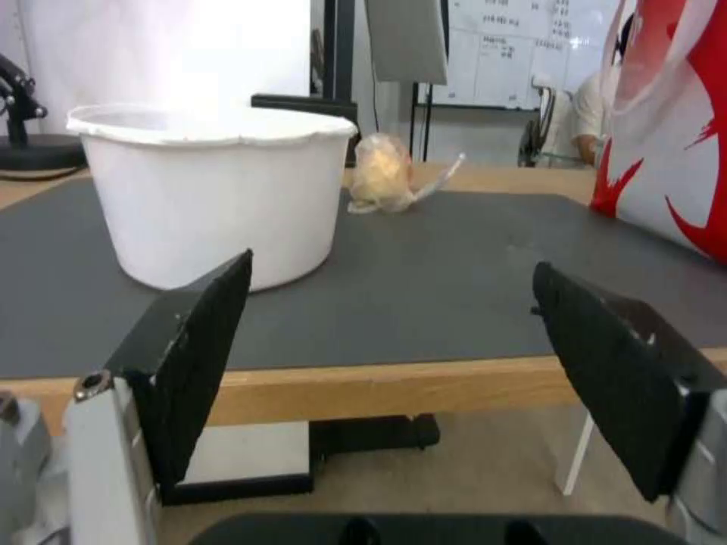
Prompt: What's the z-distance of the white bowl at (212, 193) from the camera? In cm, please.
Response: 24.8 cm.

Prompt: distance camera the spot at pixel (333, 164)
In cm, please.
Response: 30.3 cm.

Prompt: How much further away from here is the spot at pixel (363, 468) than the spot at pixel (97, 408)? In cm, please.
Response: 113.1 cm.

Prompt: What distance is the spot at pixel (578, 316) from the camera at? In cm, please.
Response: 10.5 cm.

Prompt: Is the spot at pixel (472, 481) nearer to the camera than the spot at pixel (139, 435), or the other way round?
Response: The spot at pixel (139, 435).

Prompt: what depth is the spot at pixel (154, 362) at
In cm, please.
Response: 7.9 cm.

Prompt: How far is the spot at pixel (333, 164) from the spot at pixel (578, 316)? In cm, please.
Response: 22.9 cm.

